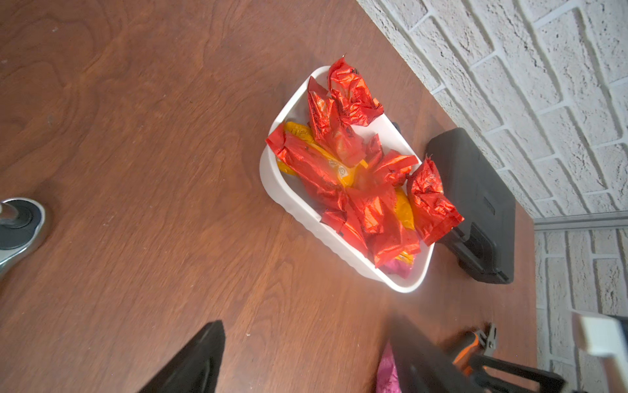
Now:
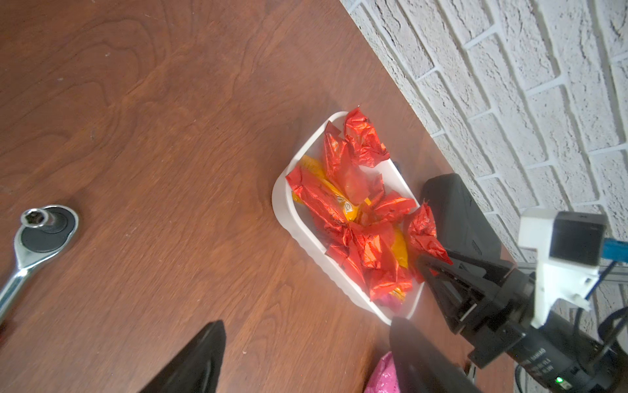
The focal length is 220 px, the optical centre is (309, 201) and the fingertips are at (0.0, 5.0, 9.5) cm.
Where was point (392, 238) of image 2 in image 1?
[394, 199]
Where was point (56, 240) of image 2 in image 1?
[23, 235]
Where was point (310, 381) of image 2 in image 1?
[322, 356]
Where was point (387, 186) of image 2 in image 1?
[385, 146]
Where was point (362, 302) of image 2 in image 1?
[369, 272]
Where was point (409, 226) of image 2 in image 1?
[412, 186]
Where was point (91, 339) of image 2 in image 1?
[79, 335]
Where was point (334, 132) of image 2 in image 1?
[319, 90]
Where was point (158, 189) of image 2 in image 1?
[133, 173]
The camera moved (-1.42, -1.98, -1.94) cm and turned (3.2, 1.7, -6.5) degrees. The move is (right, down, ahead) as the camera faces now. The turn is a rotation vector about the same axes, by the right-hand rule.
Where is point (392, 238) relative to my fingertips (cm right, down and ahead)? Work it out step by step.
Match in image 1: (394, 199)
Lens distortion: small, but non-square pixels can throw off triangulation
Depth ~ 25.9 cm
Right of the camera ~ 9.8 cm
Down from the camera ~ 4.1 cm
From the fingertips = (right, down, depth) - fingertips = (9.8, 4.1, 25.9) - (0.0, 5.0, 9.5) = (9.8, -0.9, 16.4) cm
Between the fingers? no
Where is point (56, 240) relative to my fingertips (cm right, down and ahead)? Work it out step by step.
Match in image 1: (23, 235)
Lens distortion: small
Without the rotation = (23, 235) rotated by (-3.2, -1.7, 6.5) degrees = (0, 215)
Parallax in x = 0 - 56 = -56 px
Pixels from centre = 0 - 309 = -309 px
Depth = (focal length * move right - pixels from centre * move ahead) / parallax = (220 * (-1.42) - (-309) * (-1.94)) / (-56) = (-312.4 - 599.46) / (-56) = -911.86 / (-56) = 16.3 cm
Right of the camera ~ -18.9 cm
Down from the camera ~ 2.7 cm
From the fingertips = (right, down, depth) - fingertips = (-18.9, 2.7, 16.3) - (0.0, 5.0, 9.5) = (-18.9, -2.3, 6.8) cm
Between the fingers? no
